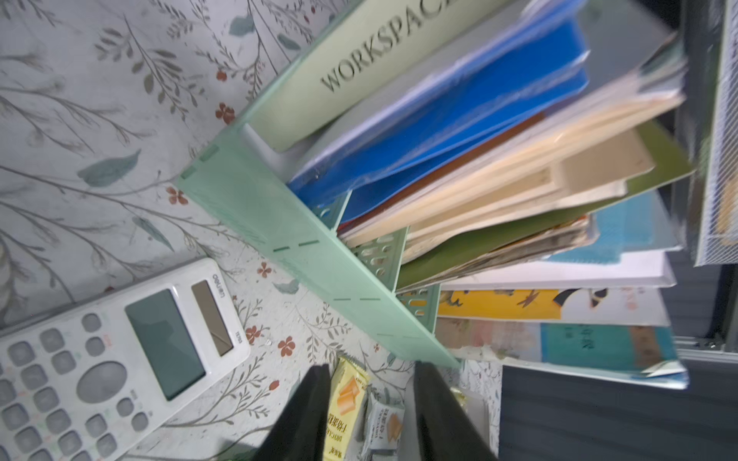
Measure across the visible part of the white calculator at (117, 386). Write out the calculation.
Real size: about 7.6 cm
Opposite edges: (85, 304), (139, 440)
Apparent size = sqrt((139 - 85)^2 + (440 - 304)^2) = 146 px
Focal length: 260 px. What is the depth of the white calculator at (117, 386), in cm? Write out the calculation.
Depth = focal length * real size / apparent size = 260 * 7.6 / 146 = 13.5 cm
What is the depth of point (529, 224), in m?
0.186
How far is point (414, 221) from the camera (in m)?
0.226
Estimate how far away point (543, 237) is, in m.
0.174
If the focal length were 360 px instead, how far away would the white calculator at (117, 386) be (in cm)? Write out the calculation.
Depth = focal length * real size / apparent size = 360 * 7.6 / 146 = 18.7 cm
